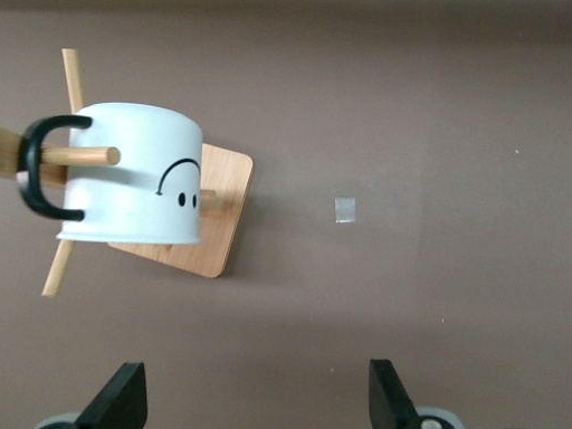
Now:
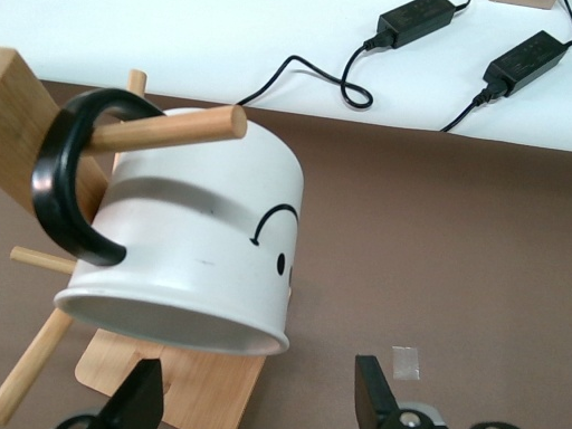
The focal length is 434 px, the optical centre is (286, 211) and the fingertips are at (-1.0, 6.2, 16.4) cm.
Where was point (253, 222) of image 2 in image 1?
[155, 182]
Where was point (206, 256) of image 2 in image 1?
[130, 210]
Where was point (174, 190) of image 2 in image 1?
[103, 172]
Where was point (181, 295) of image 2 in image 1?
[121, 235]
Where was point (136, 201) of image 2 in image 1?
[84, 180]
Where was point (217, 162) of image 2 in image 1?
[125, 146]
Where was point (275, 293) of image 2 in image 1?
[180, 217]
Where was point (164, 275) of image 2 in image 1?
[109, 225]
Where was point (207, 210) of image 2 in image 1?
[124, 182]
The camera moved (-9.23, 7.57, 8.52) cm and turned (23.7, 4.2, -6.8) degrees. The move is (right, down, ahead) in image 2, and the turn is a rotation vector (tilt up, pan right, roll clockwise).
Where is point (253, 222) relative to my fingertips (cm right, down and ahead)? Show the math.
Same point in image 1: (155, 182)
Lens distortion: small
Corrected for the turn = (155, 182) rotated by (-23.7, -4.2, 6.8) degrees = (104, 350)
Disparity in x = 104 - 253 = -149 px
Pixels from centre = 104 - 286 = -182 px
Depth = (focal length × move right - pixels from centre × move ahead) / disparity = (434 × (-9.23) - (-182) × 8.52) / (-149) = (-4005.82 - (-1550.64)) / (-149) = -2455.18 / (-149) = 16.5 cm
Right of the camera = (x - centre x) × depth / focal length = (253 - 286) × 16.5 / 434 = -1.3 cm
Down from the camera = (y - centre y) × depth / focal length = (222 - 211) × 16.5 / 434 = 0.4 cm
From the fingertips = (right, down, depth) - fingertips = (-1.3, 0.4, 16.5) - (-1.0, 6.2, 16.4) = (-0.3, -5.8, 0.1) cm
Between the fingers? no
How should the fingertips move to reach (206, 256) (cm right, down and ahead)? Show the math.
Same point in image 1: (130, 210)
Lens distortion: small
Corrected for the turn = (130, 210) rotated by (-23.7, -4.2, 6.8) degrees = (68, 379)
Disparity in x = 68 - 206 = -138 px
Pixels from centre = 68 - 286 = -218 px
Depth = (focal length × move right - pixels from centre × move ahead) / disparity = (434 × (-9.23) - (-218) × 8.52) / (-138) = (-4005.82 - (-1857.36)) / (-138) = -2148.46 / (-138) = 15.6 cm
Right of the camera = (x - centre x) × depth / focal length = (206 - 286) × 15.6 / 434 = -2.9 cm
Down from the camera = (y - centre y) × depth / focal length = (256 - 211) × 15.6 / 434 = 1.6 cm
From the fingertips = (right, down, depth) - fingertips = (-2.9, 1.6, 15.6) - (-1.0, 6.2, 16.4) = (-1.9, -4.6, -0.8) cm
Between the fingers? no
